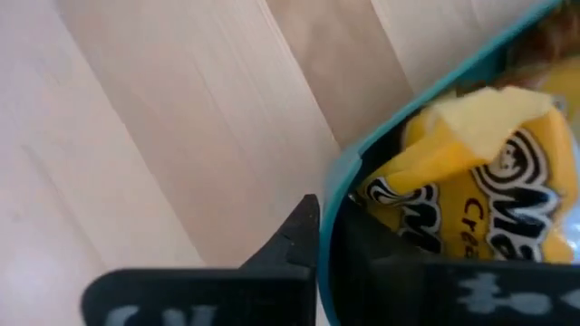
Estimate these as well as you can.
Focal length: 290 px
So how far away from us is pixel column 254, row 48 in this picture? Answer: The camera sees pixel column 254, row 48 at a depth of 15 cm.
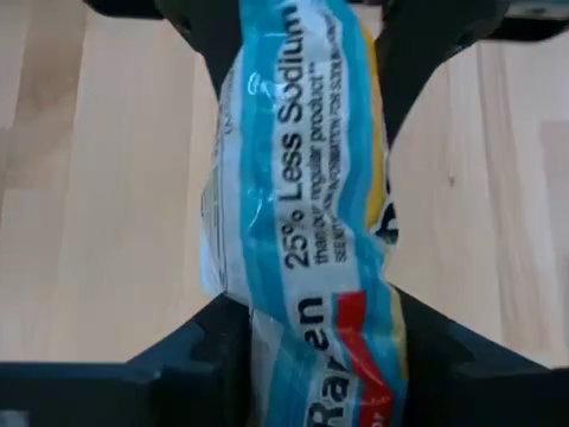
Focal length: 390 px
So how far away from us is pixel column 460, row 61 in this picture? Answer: The camera sees pixel column 460, row 61 at a depth of 33 cm.
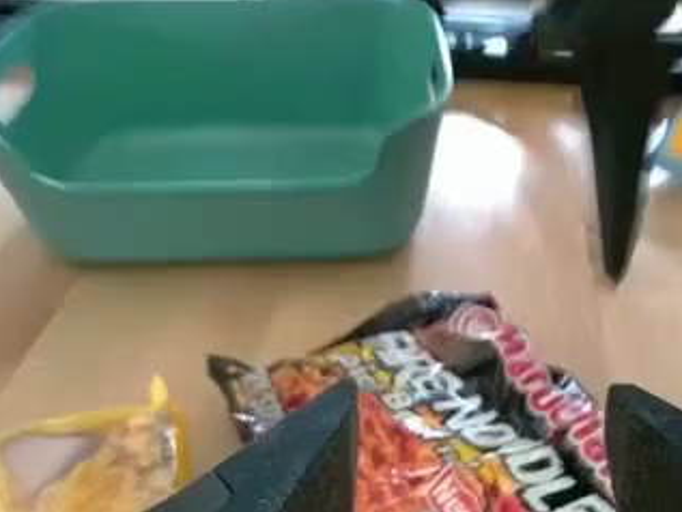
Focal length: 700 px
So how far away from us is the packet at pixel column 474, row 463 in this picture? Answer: The camera sees the packet at pixel column 474, row 463 at a depth of 21 cm.
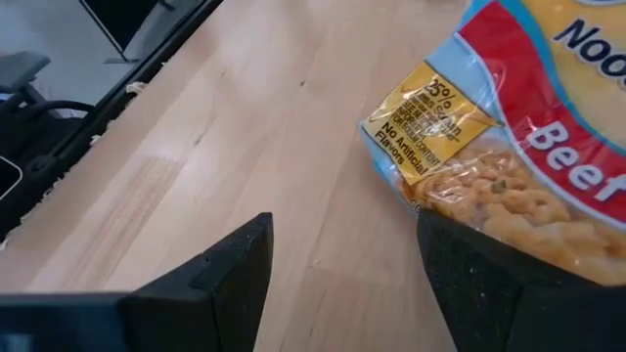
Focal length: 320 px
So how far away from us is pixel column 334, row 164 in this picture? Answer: The camera sees pixel column 334, row 164 at a depth of 16 cm.
